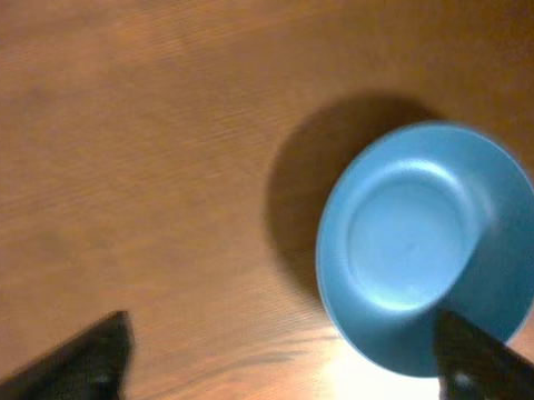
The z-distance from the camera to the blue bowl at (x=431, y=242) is 329mm.
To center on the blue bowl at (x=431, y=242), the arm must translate right.
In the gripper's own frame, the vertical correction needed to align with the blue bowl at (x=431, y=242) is 102mm down.
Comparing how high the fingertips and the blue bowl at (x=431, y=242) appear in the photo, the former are lower.
